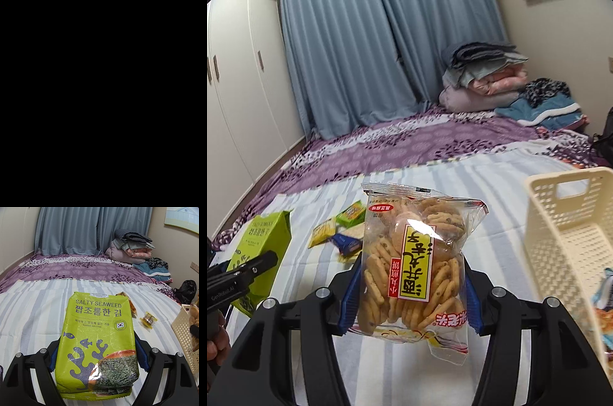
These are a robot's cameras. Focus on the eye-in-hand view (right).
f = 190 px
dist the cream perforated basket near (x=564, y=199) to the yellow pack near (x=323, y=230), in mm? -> 439
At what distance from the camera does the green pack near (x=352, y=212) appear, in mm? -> 390
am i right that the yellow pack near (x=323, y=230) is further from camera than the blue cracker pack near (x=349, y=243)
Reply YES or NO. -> YES
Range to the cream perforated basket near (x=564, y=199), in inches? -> 8.3
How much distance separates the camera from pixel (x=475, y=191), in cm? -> 39.4
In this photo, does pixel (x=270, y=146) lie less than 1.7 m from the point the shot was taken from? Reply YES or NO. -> YES
